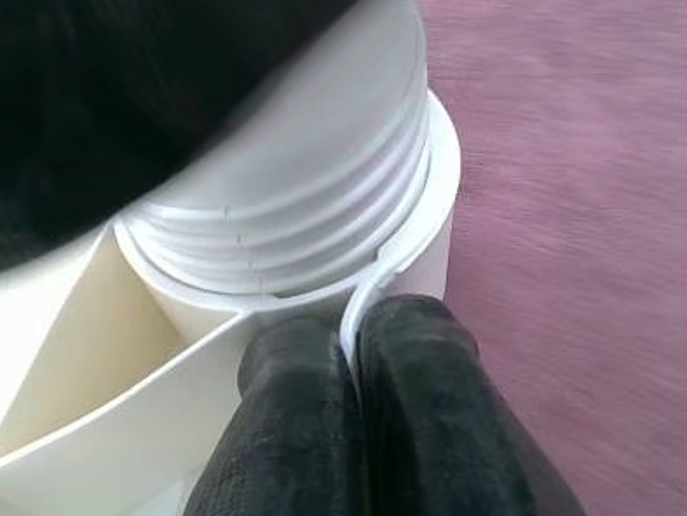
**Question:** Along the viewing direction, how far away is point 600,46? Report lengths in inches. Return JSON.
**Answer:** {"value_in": 9.1}

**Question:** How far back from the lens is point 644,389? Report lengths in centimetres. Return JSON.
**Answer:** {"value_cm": 16.4}

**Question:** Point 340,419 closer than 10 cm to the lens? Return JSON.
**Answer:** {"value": true}

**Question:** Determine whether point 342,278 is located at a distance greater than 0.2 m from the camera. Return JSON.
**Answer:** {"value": false}

